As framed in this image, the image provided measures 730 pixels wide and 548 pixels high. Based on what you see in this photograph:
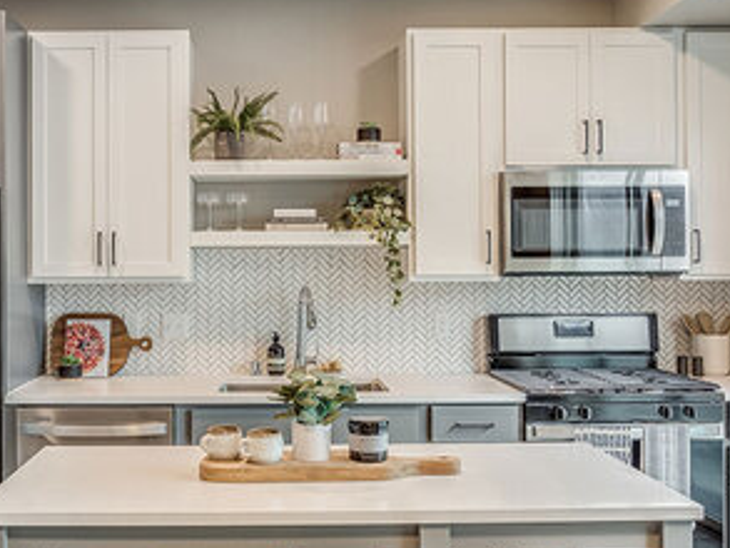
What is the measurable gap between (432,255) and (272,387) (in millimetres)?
904

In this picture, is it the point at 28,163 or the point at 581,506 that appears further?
the point at 28,163

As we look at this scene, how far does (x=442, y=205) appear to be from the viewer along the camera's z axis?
4.01 m

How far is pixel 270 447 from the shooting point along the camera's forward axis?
2190 mm

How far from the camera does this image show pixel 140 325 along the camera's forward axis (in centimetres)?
416

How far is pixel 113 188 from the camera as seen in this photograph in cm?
383

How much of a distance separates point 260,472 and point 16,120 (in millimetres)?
2223

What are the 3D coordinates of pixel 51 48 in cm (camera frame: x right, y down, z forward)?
(-134, -96, 380)

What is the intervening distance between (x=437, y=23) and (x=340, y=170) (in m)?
0.93

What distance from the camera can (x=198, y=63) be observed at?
4225 millimetres

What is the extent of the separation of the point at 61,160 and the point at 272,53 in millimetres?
1122

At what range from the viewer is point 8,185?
11.7ft

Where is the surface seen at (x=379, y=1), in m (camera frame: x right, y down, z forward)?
(0.05, -1.26, 4.34)

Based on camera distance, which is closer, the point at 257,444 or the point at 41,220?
the point at 257,444

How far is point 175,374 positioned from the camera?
13.7ft

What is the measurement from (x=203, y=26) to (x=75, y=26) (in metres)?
0.58

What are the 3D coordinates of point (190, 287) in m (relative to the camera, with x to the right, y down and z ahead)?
(-0.83, 0.07, 4.21)

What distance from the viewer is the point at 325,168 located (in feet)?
12.9

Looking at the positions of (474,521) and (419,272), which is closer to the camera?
(474,521)

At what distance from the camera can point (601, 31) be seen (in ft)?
13.5

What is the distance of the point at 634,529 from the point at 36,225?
2.76 m
